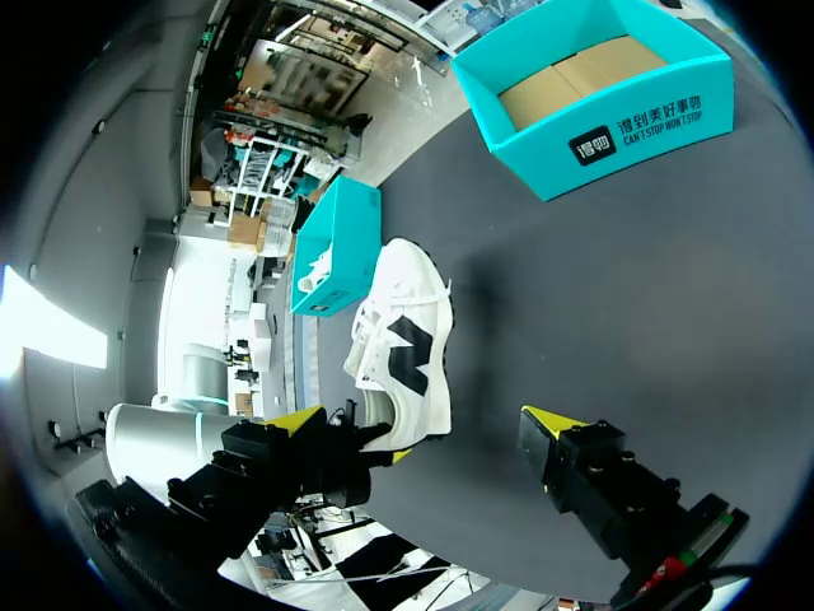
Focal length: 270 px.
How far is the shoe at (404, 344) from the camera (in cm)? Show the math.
Real size ≈ 11.9 cm
Opposite edges: (353, 343), (444, 345)
Size in pixels = √((444 - 353)² + (345 - 343)²) = 91 px
Depth = focal length · real size / size in pixels = 270 · 11.9 / 91 = 35.3 cm
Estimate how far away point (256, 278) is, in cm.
361.2
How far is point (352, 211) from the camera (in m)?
0.628
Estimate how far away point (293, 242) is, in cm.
265.0
